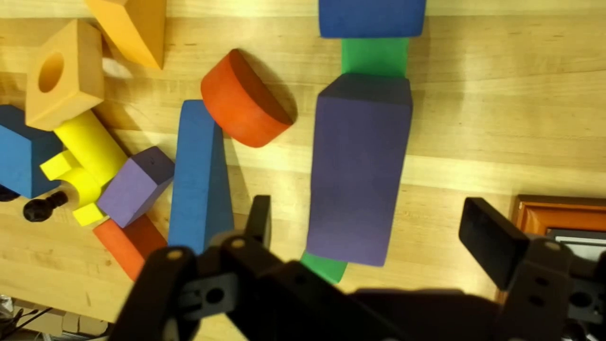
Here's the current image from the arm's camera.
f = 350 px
Question: Camera-to-chessboard at pixel x=567, y=215 range in cm? Just the number.
Answer: 25.8

Question: Quick one: depth of the blue block at pixel x=371, y=18 in cm? Just the number.
Answer: 11.9

Question: what is distance of the blue wedge at pixel x=201, y=175 to the camera
In cm, please. Just the number.
Answer: 30.6

